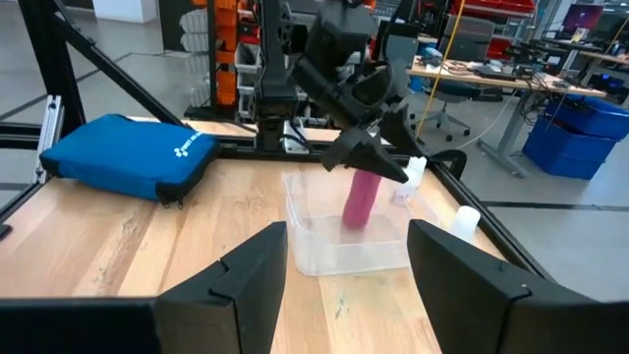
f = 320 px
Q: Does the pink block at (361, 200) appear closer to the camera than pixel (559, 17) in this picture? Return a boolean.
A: True
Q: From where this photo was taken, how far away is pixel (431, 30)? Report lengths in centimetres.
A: Roughly 427.6 cm from the viewpoint.
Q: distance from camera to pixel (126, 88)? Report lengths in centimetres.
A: Roughly 53.9 cm from the viewpoint.
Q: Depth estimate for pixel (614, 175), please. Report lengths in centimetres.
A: It's about 299.8 cm away.
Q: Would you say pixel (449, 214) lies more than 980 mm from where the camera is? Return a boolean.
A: False
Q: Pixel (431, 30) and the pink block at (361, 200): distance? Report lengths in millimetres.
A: Just about 4559 mm.
